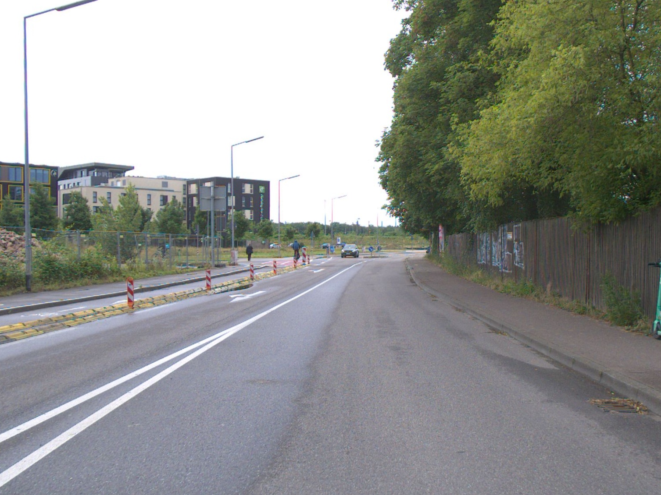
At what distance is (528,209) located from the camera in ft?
86.0

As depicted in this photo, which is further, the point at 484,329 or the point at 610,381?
the point at 484,329

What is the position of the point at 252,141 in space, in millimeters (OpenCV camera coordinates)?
(-5580, -7270, 51188)

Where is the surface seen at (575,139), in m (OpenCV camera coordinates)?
(3.98, -1.67, 11.31)

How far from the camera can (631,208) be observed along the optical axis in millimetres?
12658

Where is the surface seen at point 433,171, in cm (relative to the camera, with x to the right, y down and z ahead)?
(289, -203, 1978)

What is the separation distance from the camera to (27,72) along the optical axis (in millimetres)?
22858

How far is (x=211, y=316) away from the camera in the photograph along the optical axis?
52.9 feet

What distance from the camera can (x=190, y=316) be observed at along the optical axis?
16141 mm

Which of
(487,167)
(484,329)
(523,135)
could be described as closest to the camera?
(523,135)

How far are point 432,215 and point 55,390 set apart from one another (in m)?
25.6

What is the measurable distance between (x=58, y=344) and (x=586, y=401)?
329 inches

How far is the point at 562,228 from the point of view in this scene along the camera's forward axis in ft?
58.2

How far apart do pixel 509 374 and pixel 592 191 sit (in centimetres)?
661

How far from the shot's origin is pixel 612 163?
1162cm

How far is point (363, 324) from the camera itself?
1432 cm

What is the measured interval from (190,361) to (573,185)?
676cm

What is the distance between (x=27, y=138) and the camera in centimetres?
2285

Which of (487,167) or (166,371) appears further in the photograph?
(487,167)

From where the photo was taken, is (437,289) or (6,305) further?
(437,289)

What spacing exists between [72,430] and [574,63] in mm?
7729

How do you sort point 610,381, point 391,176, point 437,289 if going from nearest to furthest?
1. point 610,381
2. point 437,289
3. point 391,176

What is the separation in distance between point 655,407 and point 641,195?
6.83 meters
